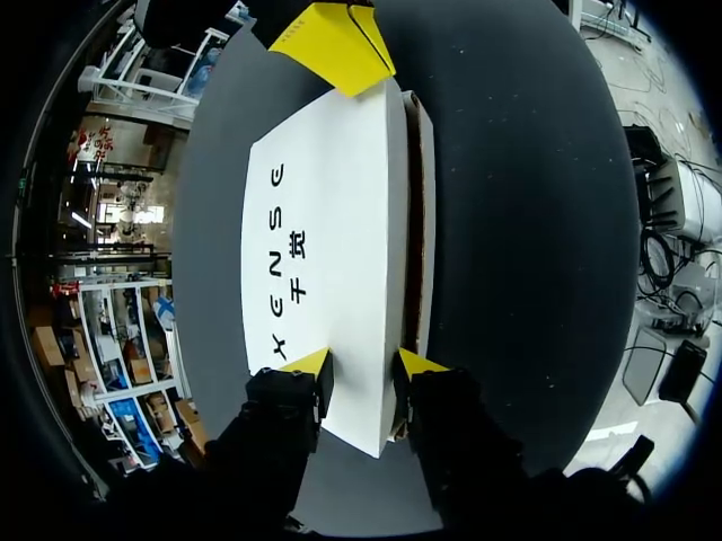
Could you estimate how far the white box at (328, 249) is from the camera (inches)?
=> About 4.2 in.
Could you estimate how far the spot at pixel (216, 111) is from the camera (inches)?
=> About 12.2 in.
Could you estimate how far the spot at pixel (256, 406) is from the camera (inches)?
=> About 2.5 in.
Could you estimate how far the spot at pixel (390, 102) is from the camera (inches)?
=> About 3.5 in.
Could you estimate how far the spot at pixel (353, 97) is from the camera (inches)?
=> About 3.7 in.
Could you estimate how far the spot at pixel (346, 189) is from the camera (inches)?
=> About 3.9 in.
